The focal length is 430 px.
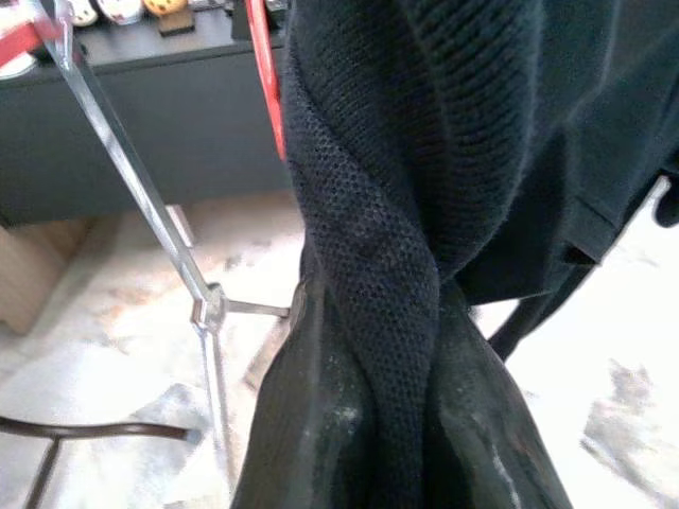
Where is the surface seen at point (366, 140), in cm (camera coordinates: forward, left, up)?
(6.0, -0.3, 1.6)

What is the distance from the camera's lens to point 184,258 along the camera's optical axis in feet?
1.957

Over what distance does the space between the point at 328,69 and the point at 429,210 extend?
0.025 metres

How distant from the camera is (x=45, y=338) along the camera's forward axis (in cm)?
103.6

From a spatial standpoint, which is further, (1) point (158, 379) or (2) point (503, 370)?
(1) point (158, 379)

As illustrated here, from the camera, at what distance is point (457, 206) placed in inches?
2.48

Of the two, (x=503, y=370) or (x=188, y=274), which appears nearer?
(x=503, y=370)

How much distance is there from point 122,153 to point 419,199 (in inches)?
20.10

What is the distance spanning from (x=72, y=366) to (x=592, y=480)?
107.7cm

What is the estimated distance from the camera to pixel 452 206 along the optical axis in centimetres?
6.3

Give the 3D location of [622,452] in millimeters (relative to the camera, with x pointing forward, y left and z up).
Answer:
(732, -482, -344)

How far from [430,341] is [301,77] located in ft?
0.141

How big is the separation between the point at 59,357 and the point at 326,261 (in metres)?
1.166

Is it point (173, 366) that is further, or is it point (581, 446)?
point (173, 366)

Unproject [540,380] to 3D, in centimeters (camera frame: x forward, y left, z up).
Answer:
(83.6, -38.8, -24.9)

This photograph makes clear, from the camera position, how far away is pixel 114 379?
3.057ft

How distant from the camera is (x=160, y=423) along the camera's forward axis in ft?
2.779

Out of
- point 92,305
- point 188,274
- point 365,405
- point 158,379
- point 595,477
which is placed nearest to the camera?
point 365,405

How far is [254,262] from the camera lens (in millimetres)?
1150

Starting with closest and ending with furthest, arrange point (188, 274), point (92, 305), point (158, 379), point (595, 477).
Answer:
point (188, 274) → point (595, 477) → point (158, 379) → point (92, 305)

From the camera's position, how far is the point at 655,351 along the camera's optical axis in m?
0.852

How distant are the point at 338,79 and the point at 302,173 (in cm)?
1.4

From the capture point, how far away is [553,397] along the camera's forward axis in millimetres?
811
